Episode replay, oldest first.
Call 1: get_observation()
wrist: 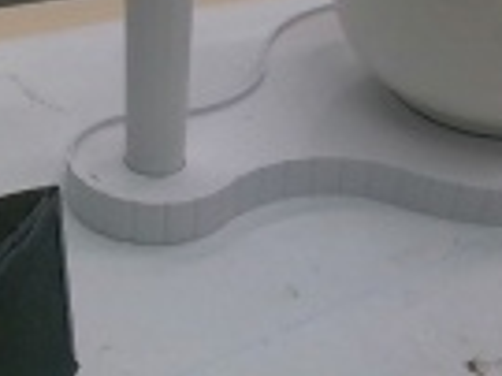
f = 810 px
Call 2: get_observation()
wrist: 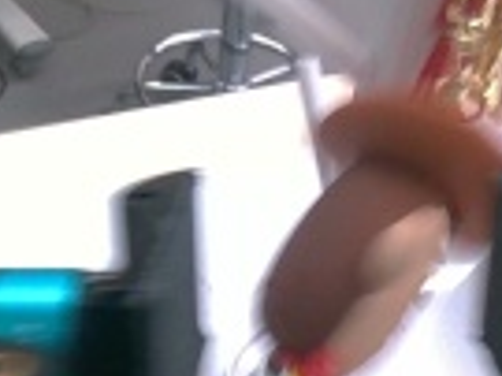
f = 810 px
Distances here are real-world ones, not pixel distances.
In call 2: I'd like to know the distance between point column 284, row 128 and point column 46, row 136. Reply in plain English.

The distance is about 0.113 m.

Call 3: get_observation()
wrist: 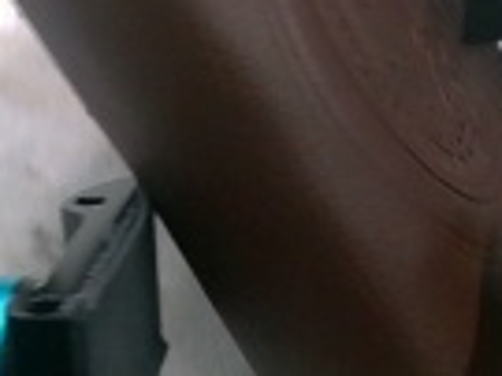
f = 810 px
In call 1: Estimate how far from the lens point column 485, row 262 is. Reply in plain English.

Depth: 0.266 m.

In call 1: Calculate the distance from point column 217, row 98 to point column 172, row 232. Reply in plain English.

My estimate is 0.072 m.

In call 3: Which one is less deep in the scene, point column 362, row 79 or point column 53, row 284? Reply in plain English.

Point column 53, row 284, by the look of it.

